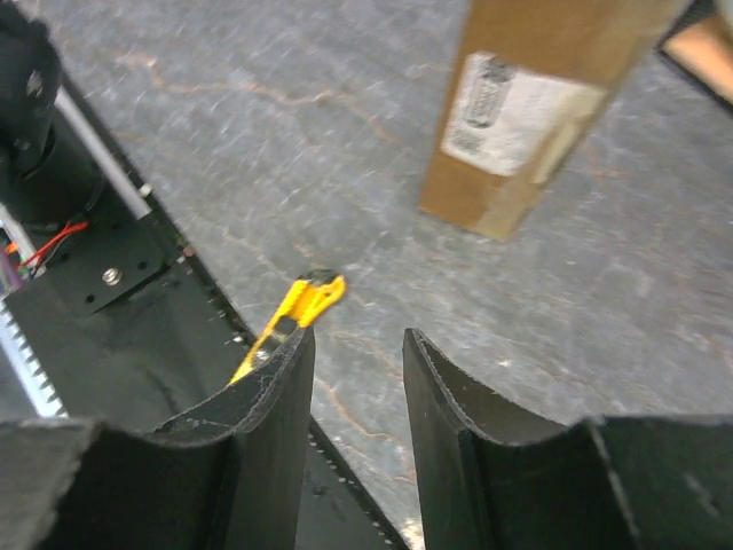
> From this vantage point, how far off is the spot at pixel (x=263, y=63) in inches?
15.9
> Estimate the real-world distance between the spot at pixel (x=230, y=56) and the spot at pixel (x=451, y=33). (Unit: inches)
8.2
> Work out how much farther the spot at pixel (x=345, y=65) lies from the camera than the spot at pixel (x=574, y=369) does. (Unit: inches)
3.8
> I need the actual distance from the spot at pixel (x=340, y=437) to the spot at pixel (x=257, y=245), not the on-screen one. (Unit: inches)
5.9
> Tell me how far into the scene the spot at pixel (x=257, y=245) sits, measured from the camera. (Unit: inches)
13.2
> How far back from the lens is the spot at pixel (x=340, y=437) in inches?
11.3
